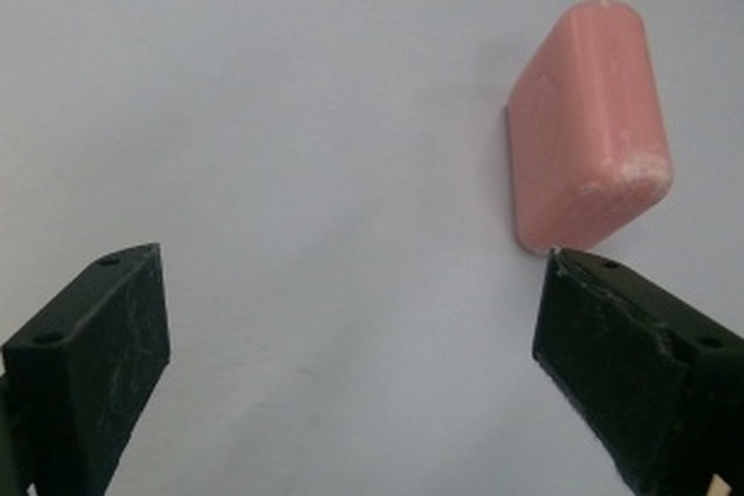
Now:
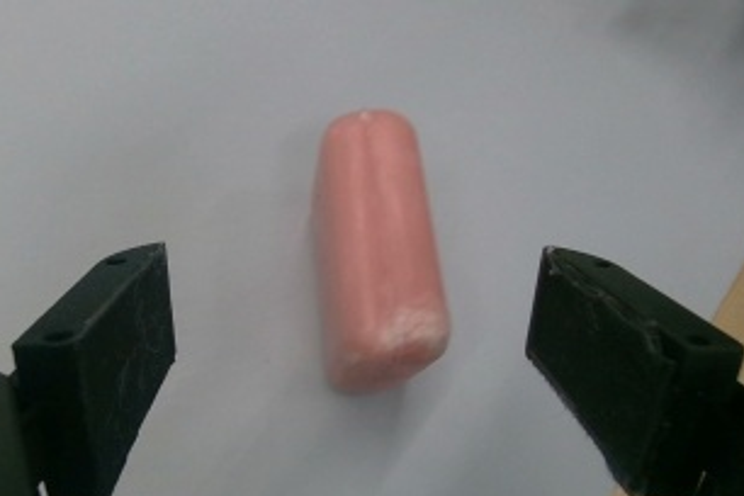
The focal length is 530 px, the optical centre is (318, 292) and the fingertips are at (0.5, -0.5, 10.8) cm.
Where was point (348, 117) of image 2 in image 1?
[587, 5]
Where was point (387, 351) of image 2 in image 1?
[624, 181]
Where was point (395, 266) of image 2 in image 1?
[631, 118]
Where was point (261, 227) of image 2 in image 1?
[460, 111]
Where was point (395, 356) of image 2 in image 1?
[630, 186]
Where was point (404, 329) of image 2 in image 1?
[641, 166]
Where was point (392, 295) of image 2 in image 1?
[630, 139]
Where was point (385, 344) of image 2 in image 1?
[623, 176]
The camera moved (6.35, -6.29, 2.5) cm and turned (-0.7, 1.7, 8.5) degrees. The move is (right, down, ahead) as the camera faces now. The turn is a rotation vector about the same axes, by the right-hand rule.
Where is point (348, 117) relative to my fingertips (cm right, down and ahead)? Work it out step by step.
In image 1: (587, 5)
Lens distortion: small
Without the rotation = (587, 5) rotated by (0.7, -1.7, -8.5) degrees = (524, -35)
Parallax in x = 524 - 348 = 176 px
Pixels from centre = 524 - 318 = 206 px
Depth = (focal length * move right - pixels from centre * move ahead) / parallax = (530 * 6.35 - 206 * 2.5) / 176 = (3365.5 - 515) / 176 = 2850.5 / 176 = 16.2 cm
Right of the camera = (x - centre x) * depth / focal length = (348 - 318) * 16.2 / 530 = 0.9 cm
Down from the camera = (y - centre y) * depth / focal length = (117 - 292) * 16.2 / 530 = -5.3 cm
From the fingertips = (right, down, depth) - fingertips = (0.9, -5.3, 16.2) - (0.5, -0.5, 10.8) = (0.4, -4.8, 5.4) cm
If I closed now, would that point be between the fingertips? no
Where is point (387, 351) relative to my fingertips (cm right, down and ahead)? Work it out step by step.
In image 1: (624, 181)
Lens distortion: small
Without the rotation = (624, 181) rotated by (0.7, -1.7, -8.5) degrees = (585, 134)
Parallax in y = 134 - 351 = -217 px
Pixels from centre = 134 - 292 = -158 px
Depth = (focal length * move down - pixels from centre * move ahead) / parallax = (530 * (-6.29) - (-158) * 2.5) / (-217) = (-3333.7 - (-395)) / (-217) = -2938.7 / (-217) = 13.5 cm
Right of the camera = (x - centre x) * depth / focal length = (387 - 318) * 13.5 / 530 = 1.8 cm
Down from the camera = (y - centre y) * depth / focal length = (351 - 292) * 13.5 / 530 = 1.5 cm
From the fingertips = (right, down, depth) - fingertips = (1.8, 1.5, 13.5) - (0.5, -0.5, 10.8) = (1.3, 2.0, 2.7) cm
If I closed now, would that point be between the fingertips? no
